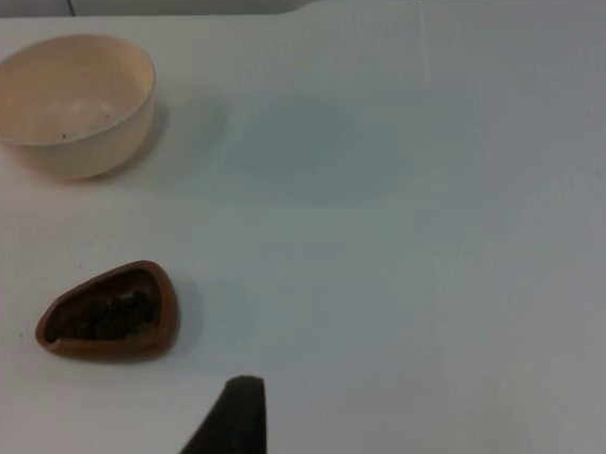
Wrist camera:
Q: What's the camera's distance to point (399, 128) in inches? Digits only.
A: 23.0
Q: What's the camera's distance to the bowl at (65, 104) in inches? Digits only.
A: 23.5
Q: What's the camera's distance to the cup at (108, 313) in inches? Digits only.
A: 18.0
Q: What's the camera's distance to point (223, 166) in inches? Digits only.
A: 22.1
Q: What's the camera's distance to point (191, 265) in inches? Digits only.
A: 19.4
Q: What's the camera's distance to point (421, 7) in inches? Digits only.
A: 28.0
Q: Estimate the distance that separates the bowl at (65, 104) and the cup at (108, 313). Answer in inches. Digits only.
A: 9.3
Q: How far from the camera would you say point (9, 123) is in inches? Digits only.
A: 21.9
